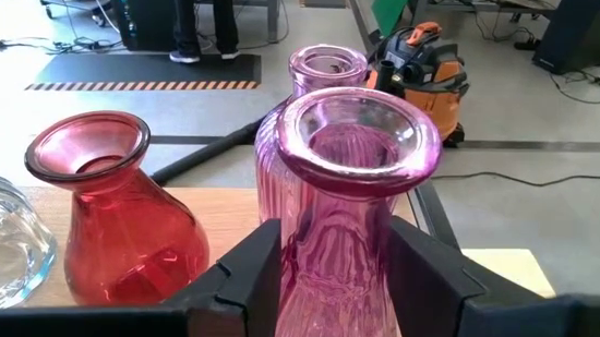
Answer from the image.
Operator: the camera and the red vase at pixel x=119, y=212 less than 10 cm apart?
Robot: No
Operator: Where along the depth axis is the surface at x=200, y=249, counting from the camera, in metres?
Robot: 0.196
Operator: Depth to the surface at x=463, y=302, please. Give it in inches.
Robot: 2.4
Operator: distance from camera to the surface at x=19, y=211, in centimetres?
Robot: 18.4
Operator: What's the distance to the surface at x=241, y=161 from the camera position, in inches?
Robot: 70.4
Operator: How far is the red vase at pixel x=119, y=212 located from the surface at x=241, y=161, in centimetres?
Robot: 165.5
